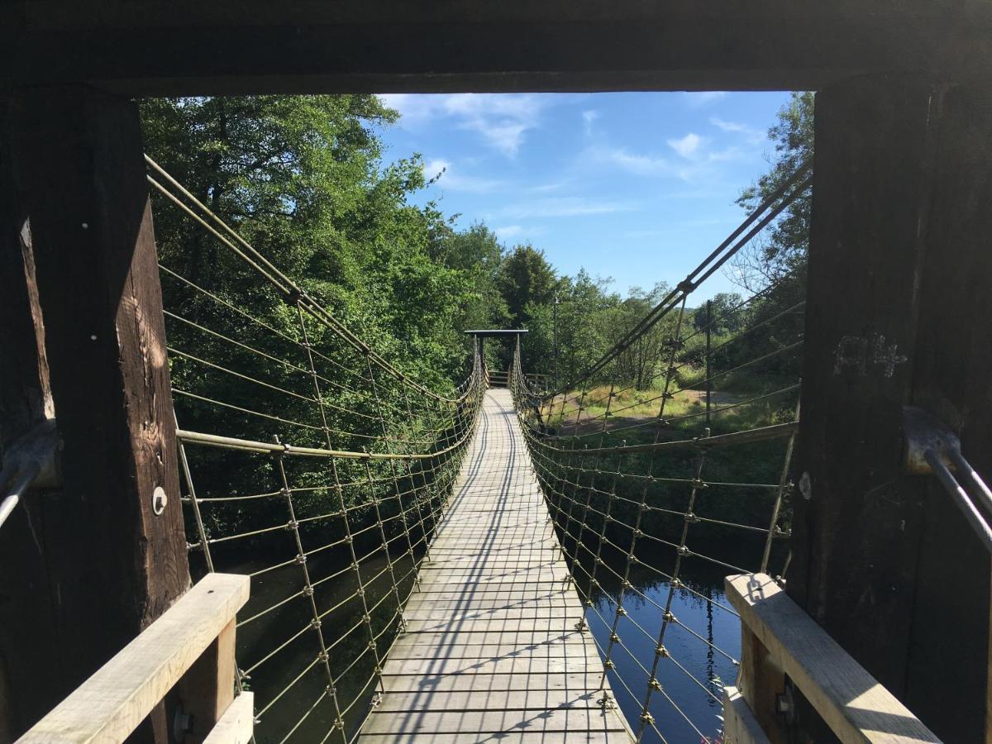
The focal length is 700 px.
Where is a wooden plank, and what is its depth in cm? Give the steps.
Position in the image: (493, 720)
Opposite edges: (366, 722), (616, 720)
Apparent span = √((616 - 366)² + (722 - 720)²) = 250 px
Physical span ≈ 112.2 cm
Depth = focal length · physical span / apparent span = 700 · 112.2 / 250 = 314.2 cm
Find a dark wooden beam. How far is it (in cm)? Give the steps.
Position in the image: (104, 375)
Opposite edges: (79, 88), (159, 727)
Apparent span = √((159 - 79)² + (727 - 88)²) = 644 px
Physical span ≈ 144.0 cm
Depth = focal length · physical span / apparent span = 700 · 144.0 / 644 = 156.5 cm
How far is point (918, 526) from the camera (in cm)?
150.7
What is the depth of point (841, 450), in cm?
150.6
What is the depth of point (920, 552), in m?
1.516
